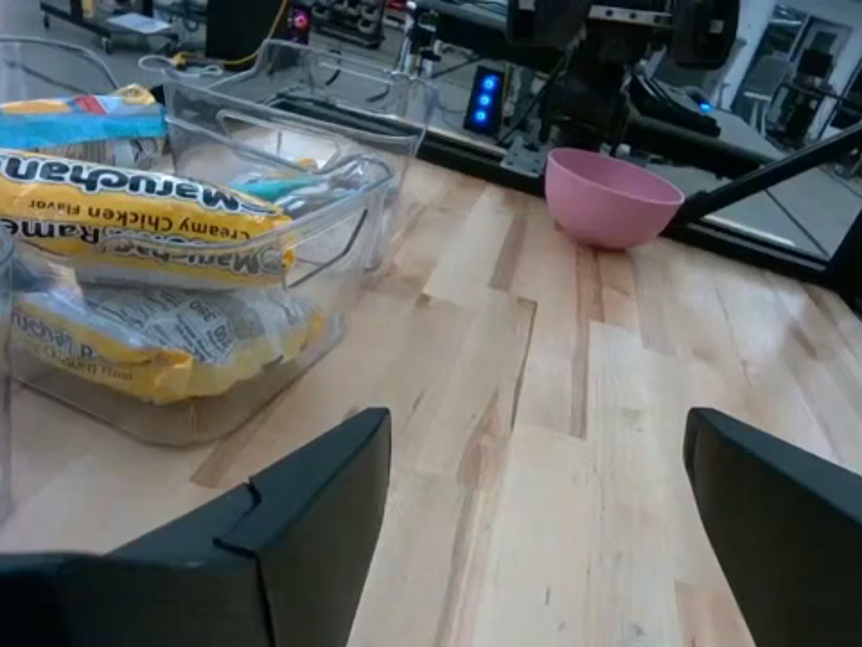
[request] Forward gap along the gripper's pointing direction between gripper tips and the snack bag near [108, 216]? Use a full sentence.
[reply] Only counting the approach direction, the snack bag near [108, 216] is forward of the fingertip plane by 12.2 cm.
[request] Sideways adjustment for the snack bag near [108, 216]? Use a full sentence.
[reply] Relative to the jaws, the side-to-side position of the snack bag near [108, 216] is 15.5 cm left.
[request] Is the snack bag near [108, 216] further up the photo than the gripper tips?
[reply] Yes.
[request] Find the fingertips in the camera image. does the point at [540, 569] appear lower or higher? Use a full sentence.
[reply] The point at [540, 569] is lower in the camera image.
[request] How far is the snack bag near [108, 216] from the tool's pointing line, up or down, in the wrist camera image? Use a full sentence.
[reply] In end-effector coordinates, the vertical delta from the gripper's pointing axis to the snack bag near [108, 216] is 2.1 cm up.
